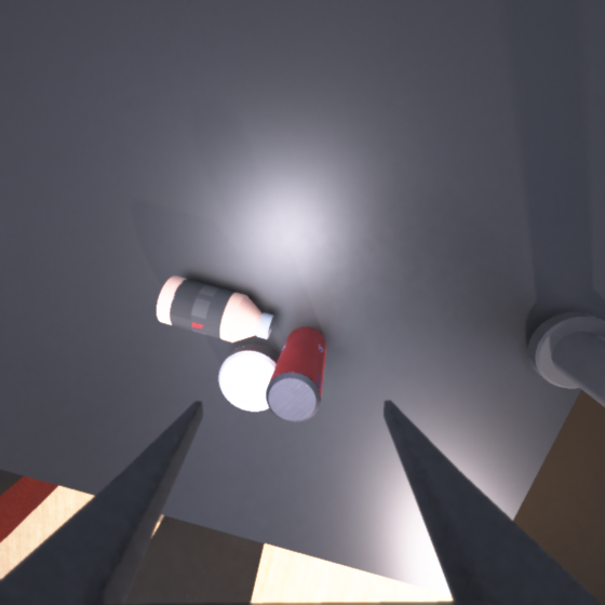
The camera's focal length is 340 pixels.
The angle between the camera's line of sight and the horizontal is 73 degrees.
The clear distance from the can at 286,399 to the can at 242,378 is 1.0 cm.
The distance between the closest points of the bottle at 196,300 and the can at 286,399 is 2.2 cm.
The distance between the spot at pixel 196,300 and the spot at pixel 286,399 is 15.8 cm.
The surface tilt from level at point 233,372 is 0 degrees.
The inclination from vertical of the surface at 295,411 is 90 degrees.
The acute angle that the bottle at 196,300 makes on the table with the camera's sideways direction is 14 degrees.
